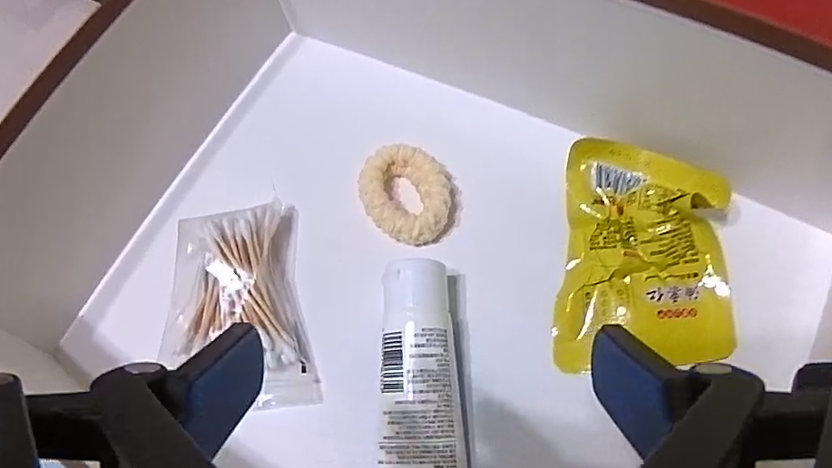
- The cream scrunchie width? Report lengths in mm. Number only.
= 44
- how far away is the cream scrunchie at [396, 160] from the yellow packet at [644, 263]
Report lengths in mm. Number only.
= 128
- From this vantage point, how far off is the white tube? Report lengths in mm. Number only.
= 258
- Identify whichever of the yellow packet and the cream scrunchie lies farther from the camera.
= cream scrunchie
